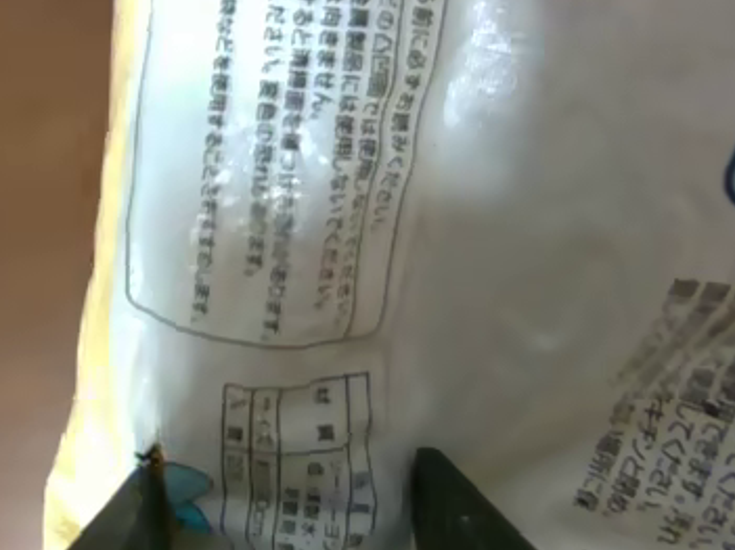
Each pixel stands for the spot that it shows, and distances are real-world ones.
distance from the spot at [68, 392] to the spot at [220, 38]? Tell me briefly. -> Roughly 6.8 cm.
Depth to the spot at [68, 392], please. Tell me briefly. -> Depth: 11.3 cm.
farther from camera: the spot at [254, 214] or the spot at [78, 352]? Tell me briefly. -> I think the spot at [78, 352].
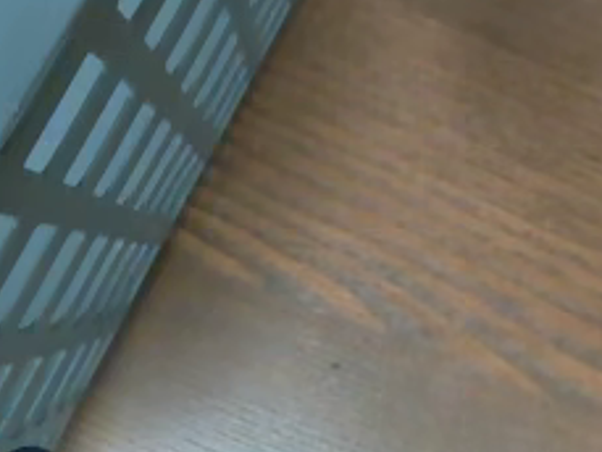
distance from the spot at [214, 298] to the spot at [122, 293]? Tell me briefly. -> Roughly 5.2 cm.
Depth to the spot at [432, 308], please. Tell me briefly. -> Depth: 37.1 cm.
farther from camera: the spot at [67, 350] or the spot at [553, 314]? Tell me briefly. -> I think the spot at [553, 314].
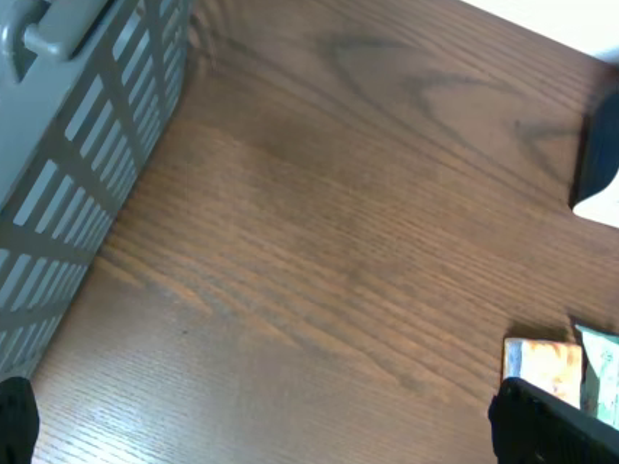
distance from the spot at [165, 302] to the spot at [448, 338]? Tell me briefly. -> Roughly 23.4 cm.
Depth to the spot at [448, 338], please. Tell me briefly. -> Depth: 40.4 cm.
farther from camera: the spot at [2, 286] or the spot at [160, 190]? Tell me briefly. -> I think the spot at [160, 190].
